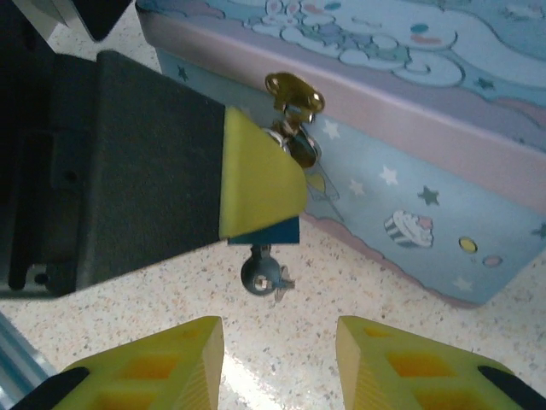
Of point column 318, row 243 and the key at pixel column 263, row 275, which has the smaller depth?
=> The key at pixel column 263, row 275 is nearer.
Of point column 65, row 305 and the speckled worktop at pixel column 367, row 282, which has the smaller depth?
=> The speckled worktop at pixel column 367, row 282 is nearer.
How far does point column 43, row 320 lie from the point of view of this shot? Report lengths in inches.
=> Roughly 11.3 inches.
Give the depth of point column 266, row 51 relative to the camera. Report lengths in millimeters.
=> Roughly 104 millimeters.
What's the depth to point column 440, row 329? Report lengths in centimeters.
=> Depth: 18.2 centimeters.
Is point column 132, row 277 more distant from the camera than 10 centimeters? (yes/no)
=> Yes
